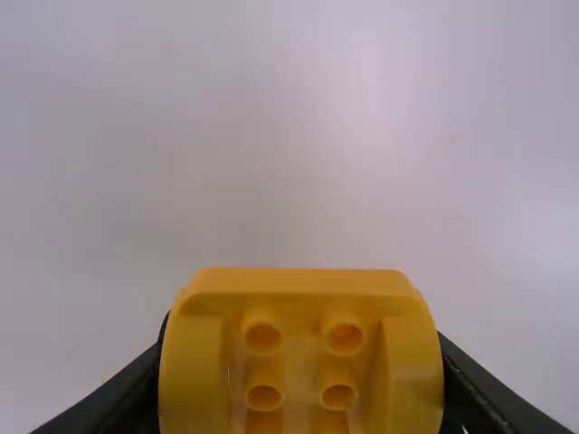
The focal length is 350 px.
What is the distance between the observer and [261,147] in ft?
0.56

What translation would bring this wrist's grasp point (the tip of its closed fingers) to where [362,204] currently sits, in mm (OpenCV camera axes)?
(33, -42, 87)

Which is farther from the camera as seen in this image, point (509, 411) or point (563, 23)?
point (563, 23)

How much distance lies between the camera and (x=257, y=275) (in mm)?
79

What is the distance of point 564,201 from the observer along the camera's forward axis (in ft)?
0.61

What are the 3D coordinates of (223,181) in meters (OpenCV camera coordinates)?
(-0.037, -0.019, 0.175)

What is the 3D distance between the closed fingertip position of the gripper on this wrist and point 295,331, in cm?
2.3

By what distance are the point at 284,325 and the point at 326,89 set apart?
12.2cm

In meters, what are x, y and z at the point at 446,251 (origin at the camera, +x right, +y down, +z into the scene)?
(0.081, 0.017, 0.192)

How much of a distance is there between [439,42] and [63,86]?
6.71 inches

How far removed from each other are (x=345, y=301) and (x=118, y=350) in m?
0.18

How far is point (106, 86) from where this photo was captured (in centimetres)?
15.9

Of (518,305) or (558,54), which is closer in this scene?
(558,54)

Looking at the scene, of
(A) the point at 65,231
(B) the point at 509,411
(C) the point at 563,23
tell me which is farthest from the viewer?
(A) the point at 65,231

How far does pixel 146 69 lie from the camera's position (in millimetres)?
157

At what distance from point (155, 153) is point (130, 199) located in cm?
2.7

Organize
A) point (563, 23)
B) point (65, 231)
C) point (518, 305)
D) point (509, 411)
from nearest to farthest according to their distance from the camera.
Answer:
point (509, 411), point (563, 23), point (65, 231), point (518, 305)

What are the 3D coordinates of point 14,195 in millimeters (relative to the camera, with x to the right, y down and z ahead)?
(-140, -12, 173)

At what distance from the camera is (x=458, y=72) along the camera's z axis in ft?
0.53

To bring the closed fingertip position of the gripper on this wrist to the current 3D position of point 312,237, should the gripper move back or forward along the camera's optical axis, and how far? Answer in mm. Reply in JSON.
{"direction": "forward", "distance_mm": 92}

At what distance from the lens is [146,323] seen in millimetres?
200

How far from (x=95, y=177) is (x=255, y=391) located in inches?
5.63

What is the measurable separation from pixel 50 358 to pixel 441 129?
0.25 m

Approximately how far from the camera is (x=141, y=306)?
0.20 m

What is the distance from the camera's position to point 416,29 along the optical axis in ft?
0.51

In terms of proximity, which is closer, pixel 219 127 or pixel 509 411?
pixel 509 411

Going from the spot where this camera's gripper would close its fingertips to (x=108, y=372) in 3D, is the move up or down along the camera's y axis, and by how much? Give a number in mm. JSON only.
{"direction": "down", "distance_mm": 57}
